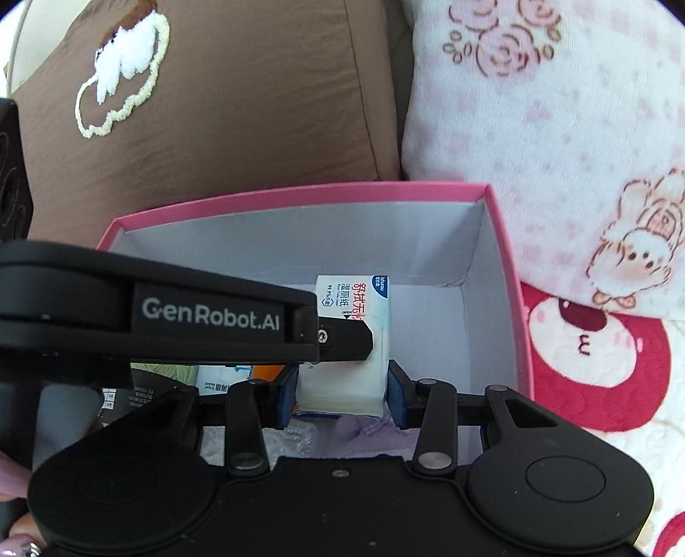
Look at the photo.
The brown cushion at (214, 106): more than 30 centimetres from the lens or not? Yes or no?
No

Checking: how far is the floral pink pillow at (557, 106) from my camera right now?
12.5 centimetres

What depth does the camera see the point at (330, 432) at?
19.2 centimetres

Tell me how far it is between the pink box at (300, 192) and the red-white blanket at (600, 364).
26.1 centimetres

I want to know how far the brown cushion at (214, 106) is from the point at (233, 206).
7.0 centimetres

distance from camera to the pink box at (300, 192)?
18.2 centimetres

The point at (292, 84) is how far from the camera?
15.9 centimetres

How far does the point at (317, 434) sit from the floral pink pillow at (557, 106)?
24.9 centimetres

